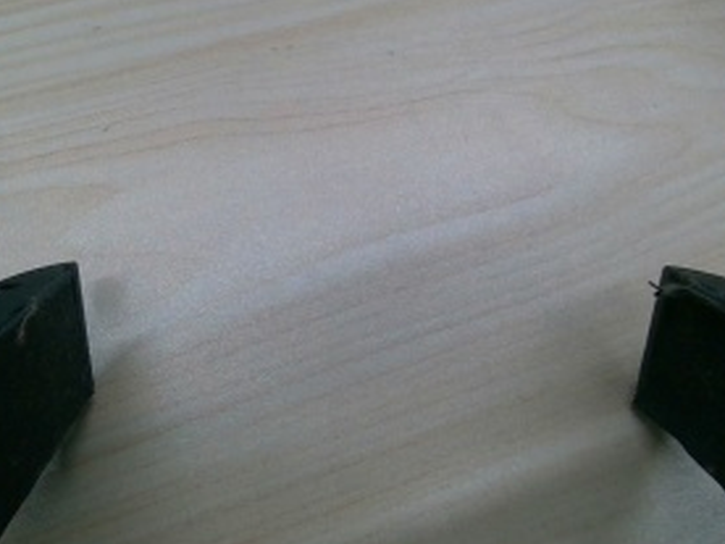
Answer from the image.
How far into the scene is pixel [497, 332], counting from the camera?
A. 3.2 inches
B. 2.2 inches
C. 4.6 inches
C.
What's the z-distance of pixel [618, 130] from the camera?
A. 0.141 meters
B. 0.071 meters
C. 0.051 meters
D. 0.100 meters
A.
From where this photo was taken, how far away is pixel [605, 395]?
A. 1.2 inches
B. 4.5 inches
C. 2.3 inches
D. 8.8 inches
B.
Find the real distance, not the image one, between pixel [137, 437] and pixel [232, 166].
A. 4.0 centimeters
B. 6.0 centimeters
B.
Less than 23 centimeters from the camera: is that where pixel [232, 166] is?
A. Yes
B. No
A.
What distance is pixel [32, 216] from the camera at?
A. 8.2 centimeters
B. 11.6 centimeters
B.
